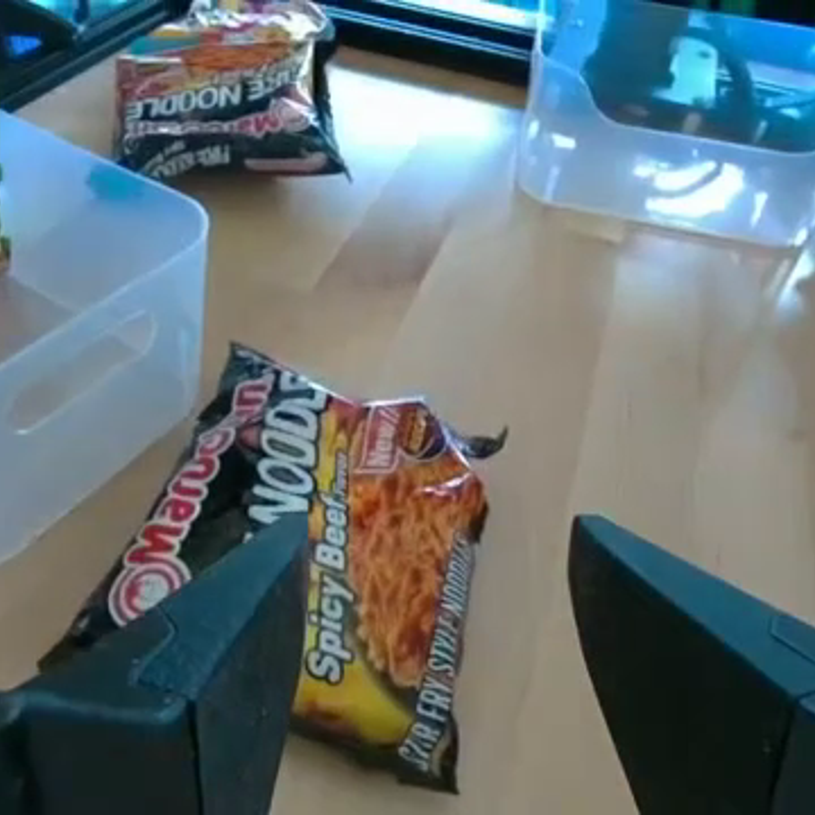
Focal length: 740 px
Based on this wrist cam shot, is the packet at (329, 456) left of where the TCP is now?
Options: Yes | No
-> Yes
What is the projected distance from the fingertips to the packet at (329, 456) along the approach direction?
Options: 5 inches | 8 inches
-> 5 inches
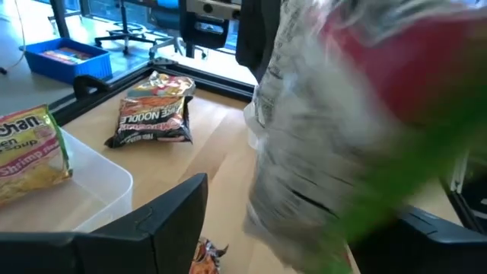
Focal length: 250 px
Based on this wrist cam shot, is the packet at (34, 164) left of where the TCP is now?
Options: Yes | No
-> Yes
What is the projected distance from the fingertips to the packet at (34, 164) along the approach direction?
Options: 2 inches | 13 inches | 6 inches | 3 inches
-> 6 inches
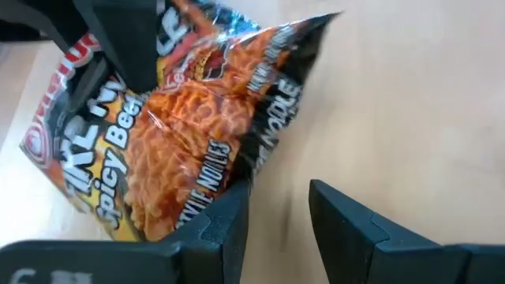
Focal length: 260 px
Based on this wrist cam shot, is the packet at (143, 154) left of where the TCP is now?
Options: Yes | No
-> Yes
